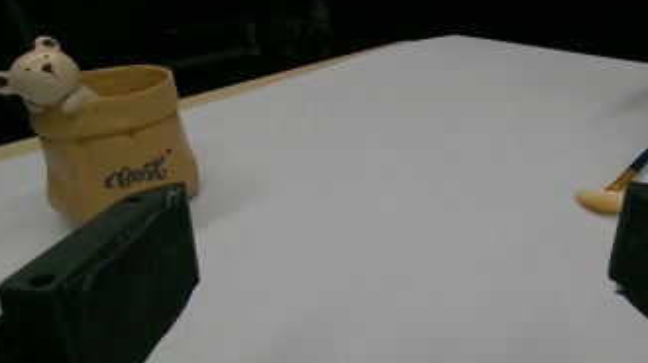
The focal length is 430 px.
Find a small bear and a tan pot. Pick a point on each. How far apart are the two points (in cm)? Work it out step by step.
Small bear: pixel (42, 77), depth ≈ 19.6 cm
Tan pot: pixel (116, 150), depth ≈ 22.9 cm
Offset in the image plane ≈ 3.4 cm
Depth offset = 22.9 - 19.6 = 3.3 cm
Total distance = √(offset in the image plane² + depth offset²) = √(3.4² + 3.3²) = 4.7 cm
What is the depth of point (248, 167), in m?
0.315
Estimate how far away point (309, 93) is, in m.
0.458
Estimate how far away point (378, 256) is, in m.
0.225
